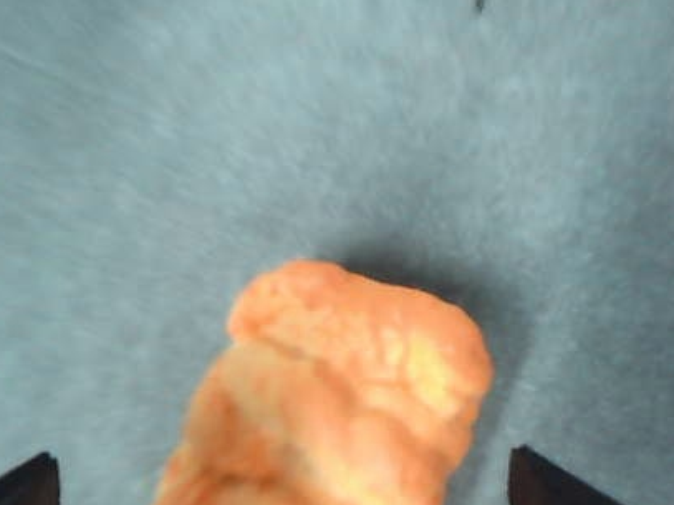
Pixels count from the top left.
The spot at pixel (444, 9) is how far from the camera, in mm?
201
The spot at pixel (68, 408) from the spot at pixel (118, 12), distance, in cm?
11.0
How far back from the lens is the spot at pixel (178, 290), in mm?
190
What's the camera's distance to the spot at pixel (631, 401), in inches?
6.9
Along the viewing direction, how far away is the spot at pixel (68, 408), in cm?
18.5
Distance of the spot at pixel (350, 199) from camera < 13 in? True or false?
True.
